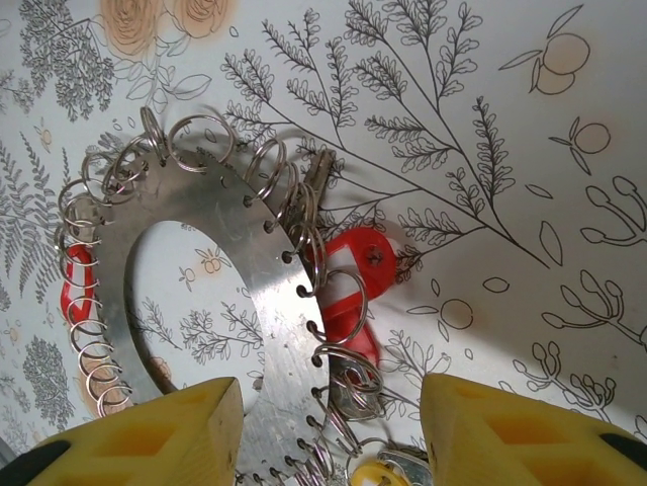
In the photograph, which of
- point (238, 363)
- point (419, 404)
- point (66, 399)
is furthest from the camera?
point (66, 399)

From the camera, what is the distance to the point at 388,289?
121 mm

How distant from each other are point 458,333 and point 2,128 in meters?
0.27

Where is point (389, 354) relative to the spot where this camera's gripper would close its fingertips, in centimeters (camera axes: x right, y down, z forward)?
(1.9, 0.0, 3.1)

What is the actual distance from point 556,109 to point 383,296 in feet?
0.22

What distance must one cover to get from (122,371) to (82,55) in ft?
0.50

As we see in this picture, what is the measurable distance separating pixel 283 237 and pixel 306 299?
0.02 m

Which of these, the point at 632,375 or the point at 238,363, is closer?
the point at 632,375

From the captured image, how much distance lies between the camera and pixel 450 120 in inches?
4.14

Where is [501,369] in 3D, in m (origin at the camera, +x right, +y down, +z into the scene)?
(0.048, 0.035, 0.108)

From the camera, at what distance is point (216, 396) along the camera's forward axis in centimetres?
7.8

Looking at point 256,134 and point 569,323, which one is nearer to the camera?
point 569,323

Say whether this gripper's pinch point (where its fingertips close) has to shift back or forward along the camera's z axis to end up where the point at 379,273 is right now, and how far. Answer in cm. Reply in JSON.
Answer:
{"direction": "forward", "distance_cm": 2.4}

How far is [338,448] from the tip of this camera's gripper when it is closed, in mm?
60

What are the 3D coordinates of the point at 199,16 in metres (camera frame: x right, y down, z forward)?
(-0.046, -0.082, 0.143)

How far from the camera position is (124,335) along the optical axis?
7.59 inches

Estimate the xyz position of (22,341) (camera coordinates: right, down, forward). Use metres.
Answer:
(-0.199, 0.065, 0.256)

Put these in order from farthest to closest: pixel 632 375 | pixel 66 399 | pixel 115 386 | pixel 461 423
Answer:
pixel 66 399, pixel 115 386, pixel 632 375, pixel 461 423

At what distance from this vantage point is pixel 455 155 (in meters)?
0.11

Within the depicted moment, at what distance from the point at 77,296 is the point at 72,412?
8.0cm

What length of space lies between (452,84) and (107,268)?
0.17 metres

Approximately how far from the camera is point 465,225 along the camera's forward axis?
107 mm

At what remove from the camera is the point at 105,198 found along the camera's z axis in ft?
0.59

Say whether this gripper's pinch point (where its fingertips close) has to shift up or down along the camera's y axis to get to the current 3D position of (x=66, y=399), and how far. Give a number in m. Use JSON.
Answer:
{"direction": "down", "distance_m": 0.060}

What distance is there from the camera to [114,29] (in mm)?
167

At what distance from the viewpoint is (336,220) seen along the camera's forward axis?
0.13m

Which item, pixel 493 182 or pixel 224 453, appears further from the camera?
pixel 493 182
